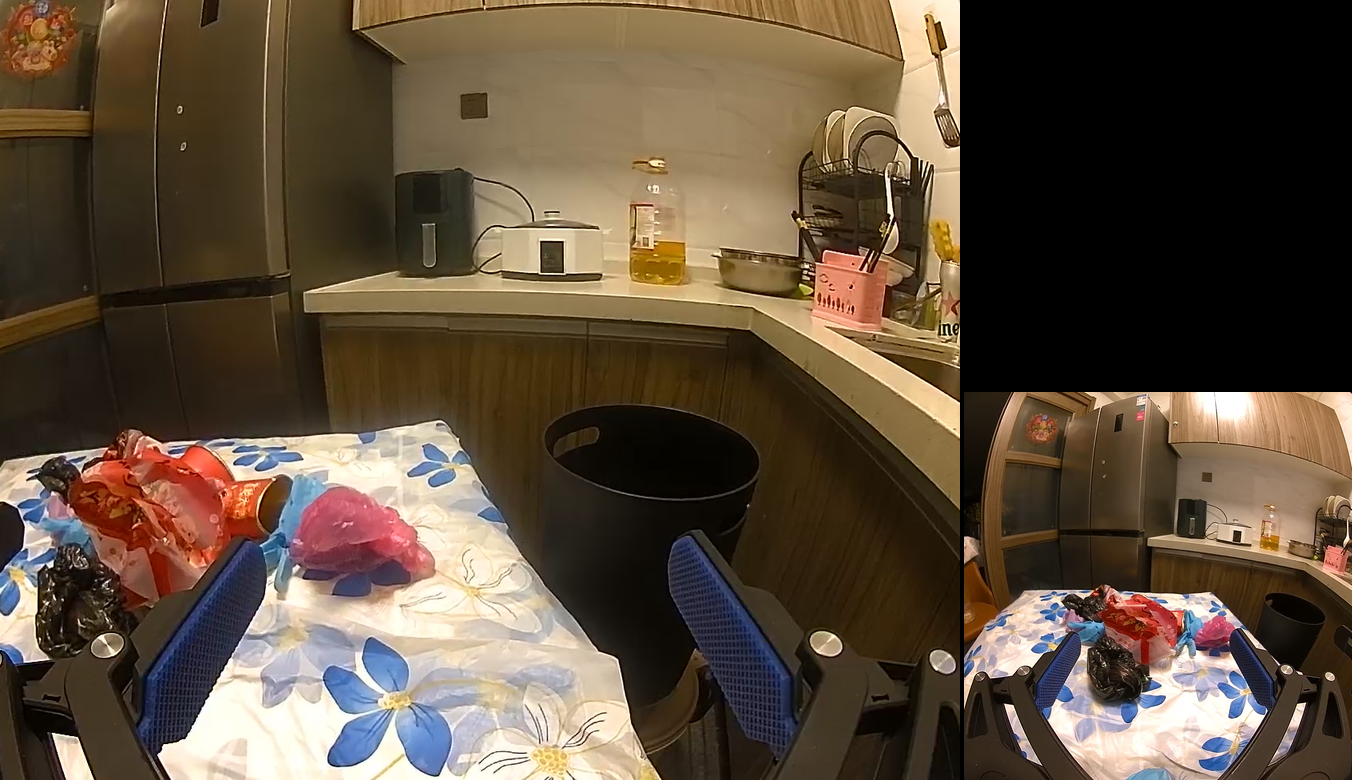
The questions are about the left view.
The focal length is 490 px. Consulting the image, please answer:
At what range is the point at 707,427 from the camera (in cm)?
52.2

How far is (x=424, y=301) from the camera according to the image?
3.361ft

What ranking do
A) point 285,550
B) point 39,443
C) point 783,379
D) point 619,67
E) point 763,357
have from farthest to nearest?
point 619,67 → point 39,443 → point 763,357 → point 783,379 → point 285,550

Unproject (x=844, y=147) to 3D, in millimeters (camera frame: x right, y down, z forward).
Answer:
(918, -614, 872)

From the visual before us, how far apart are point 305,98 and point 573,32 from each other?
775mm

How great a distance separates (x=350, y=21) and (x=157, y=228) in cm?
77.5

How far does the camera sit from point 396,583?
1.244ft

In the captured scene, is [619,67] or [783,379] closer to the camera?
[783,379]

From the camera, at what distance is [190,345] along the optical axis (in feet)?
3.52

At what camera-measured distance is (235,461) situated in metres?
0.57

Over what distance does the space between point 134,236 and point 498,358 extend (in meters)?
1.00

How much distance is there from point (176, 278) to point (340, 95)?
0.64 meters

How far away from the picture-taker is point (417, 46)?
4.082 ft

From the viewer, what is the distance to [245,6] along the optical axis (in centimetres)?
77.0

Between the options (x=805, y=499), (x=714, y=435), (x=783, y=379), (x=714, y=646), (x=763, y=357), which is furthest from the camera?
(x=763, y=357)

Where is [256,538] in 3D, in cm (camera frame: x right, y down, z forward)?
(-19.0, 12.6, 37.6)

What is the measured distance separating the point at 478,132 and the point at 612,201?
476 mm

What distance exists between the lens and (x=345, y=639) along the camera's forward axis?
12.23 inches

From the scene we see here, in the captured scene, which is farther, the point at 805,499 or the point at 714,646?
the point at 805,499

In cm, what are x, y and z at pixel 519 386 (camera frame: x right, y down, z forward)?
(8.4, -0.9, 104.7)

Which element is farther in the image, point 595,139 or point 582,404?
point 595,139

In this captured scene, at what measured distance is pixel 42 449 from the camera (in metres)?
1.01

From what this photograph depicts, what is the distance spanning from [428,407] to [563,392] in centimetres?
30.5
